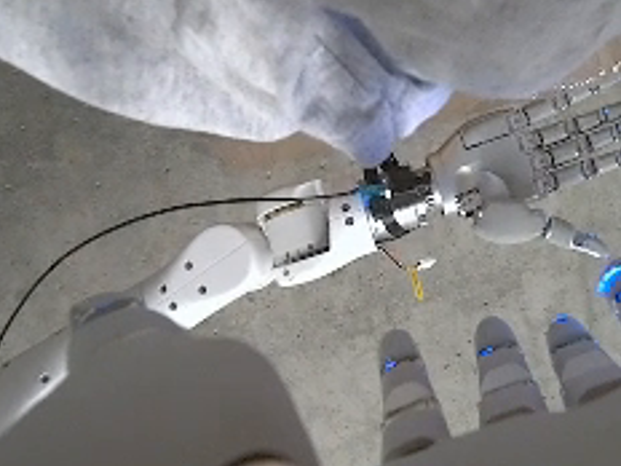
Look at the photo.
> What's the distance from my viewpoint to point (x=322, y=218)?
63.2 cm
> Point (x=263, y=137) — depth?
20.6 cm
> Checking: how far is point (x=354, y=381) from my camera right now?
103.6 cm
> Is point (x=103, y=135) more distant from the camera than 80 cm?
Yes
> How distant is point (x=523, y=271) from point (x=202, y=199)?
57.2 cm
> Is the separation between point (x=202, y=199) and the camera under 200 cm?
Yes
